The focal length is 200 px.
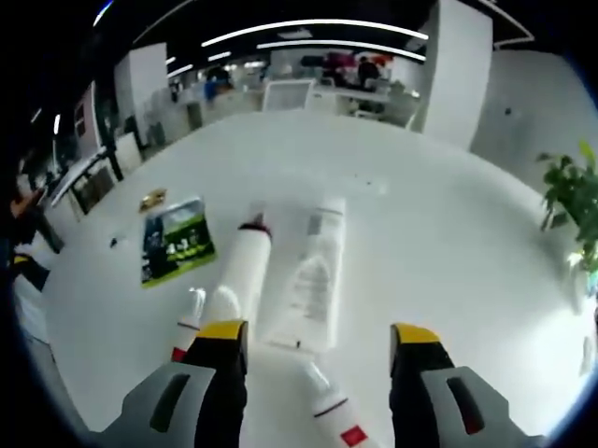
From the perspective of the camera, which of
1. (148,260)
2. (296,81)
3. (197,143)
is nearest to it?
(148,260)

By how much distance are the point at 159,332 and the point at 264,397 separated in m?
0.129

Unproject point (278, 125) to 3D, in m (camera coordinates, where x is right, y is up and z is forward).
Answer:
(-0.112, 0.378, 0.610)

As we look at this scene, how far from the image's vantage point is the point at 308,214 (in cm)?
27.6

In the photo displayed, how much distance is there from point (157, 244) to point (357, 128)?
0.670 m

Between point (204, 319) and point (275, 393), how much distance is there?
0.281ft

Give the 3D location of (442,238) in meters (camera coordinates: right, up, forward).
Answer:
(0.196, -0.006, 0.250)

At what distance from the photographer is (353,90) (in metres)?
2.260

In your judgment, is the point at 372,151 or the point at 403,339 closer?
the point at 403,339

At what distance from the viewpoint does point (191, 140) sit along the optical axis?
0.565m

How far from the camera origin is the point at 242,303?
145 mm

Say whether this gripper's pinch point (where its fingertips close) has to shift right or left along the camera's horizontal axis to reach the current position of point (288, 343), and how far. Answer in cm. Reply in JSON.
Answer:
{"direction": "left", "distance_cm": 3.1}

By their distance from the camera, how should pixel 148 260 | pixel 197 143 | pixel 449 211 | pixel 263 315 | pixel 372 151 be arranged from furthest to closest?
pixel 197 143, pixel 372 151, pixel 449 211, pixel 148 260, pixel 263 315

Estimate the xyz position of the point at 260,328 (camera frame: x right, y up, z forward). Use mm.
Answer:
(-47, -87, 165)

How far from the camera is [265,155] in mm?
419

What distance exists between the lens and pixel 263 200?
0.979ft

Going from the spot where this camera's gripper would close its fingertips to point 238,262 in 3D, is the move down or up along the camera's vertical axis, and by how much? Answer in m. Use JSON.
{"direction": "up", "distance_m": 0.029}

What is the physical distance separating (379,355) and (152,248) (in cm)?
31.2

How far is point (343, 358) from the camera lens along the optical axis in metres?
0.146

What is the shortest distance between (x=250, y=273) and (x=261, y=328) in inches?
2.09

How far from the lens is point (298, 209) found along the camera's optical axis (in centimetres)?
28.4

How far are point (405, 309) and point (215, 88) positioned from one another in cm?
316.2

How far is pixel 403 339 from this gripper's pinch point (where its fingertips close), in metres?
0.059

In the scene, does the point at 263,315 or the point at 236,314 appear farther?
the point at 263,315

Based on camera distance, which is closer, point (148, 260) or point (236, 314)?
point (236, 314)

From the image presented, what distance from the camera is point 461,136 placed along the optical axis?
5.769ft

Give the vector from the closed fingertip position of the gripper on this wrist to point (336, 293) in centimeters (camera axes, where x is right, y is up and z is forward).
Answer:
(1.3, -0.1, 5.4)
